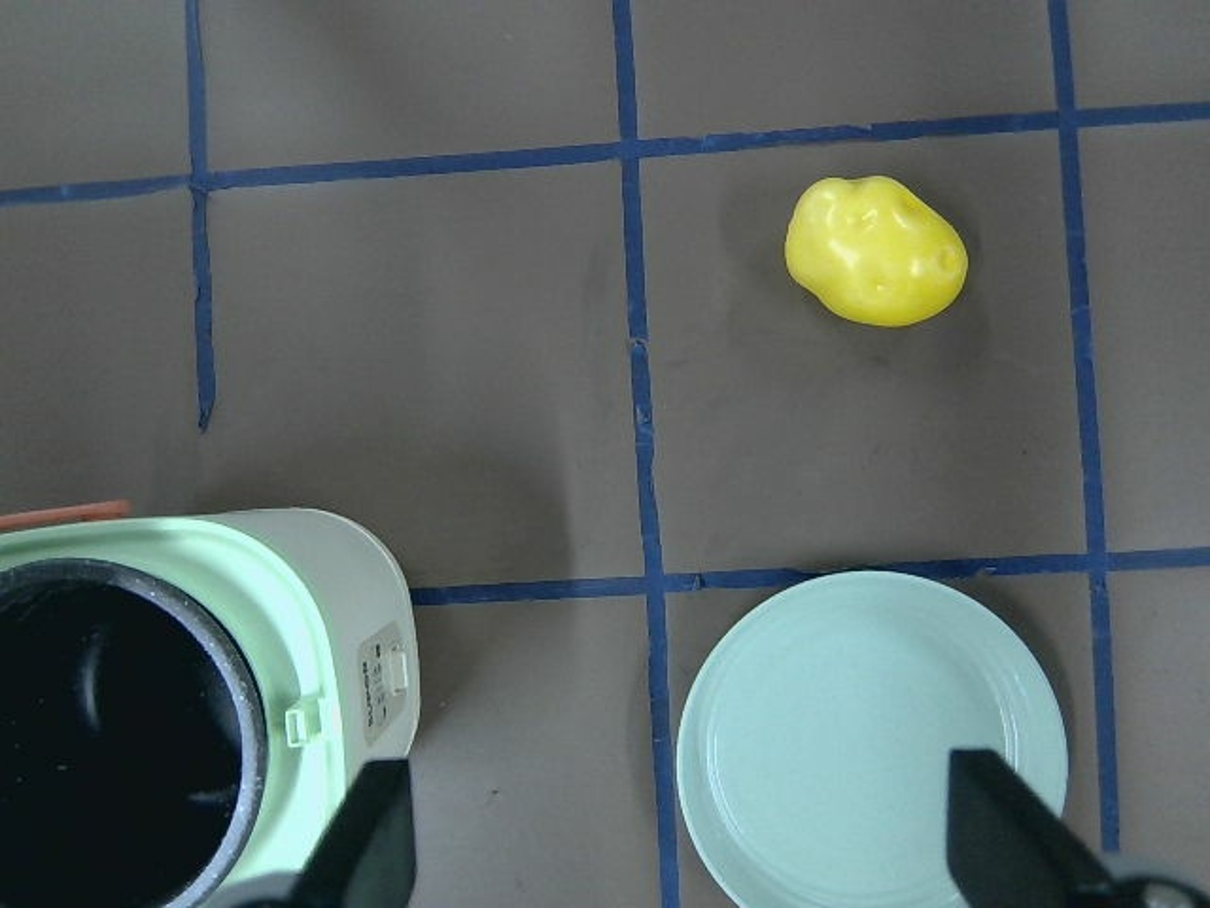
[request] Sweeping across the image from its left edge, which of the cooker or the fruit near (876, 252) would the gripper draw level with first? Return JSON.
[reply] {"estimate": "the cooker"}
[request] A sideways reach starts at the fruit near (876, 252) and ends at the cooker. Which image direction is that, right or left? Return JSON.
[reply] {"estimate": "left"}
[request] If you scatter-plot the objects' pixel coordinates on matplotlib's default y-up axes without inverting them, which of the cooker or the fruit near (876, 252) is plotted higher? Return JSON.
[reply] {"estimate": "the cooker"}
